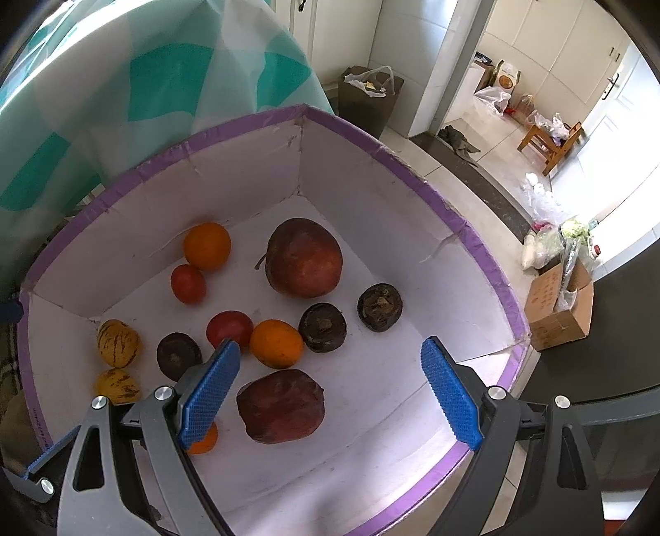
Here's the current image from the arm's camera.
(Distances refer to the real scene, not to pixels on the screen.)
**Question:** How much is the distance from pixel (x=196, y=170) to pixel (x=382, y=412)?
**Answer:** It's about 25.7 cm.

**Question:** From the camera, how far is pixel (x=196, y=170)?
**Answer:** 17.2 cm from the camera.

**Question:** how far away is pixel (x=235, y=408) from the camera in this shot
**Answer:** Somewhere near 18.2 cm.

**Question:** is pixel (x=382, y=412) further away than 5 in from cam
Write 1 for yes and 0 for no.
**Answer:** 1

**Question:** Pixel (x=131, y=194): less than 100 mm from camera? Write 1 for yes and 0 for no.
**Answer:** 0

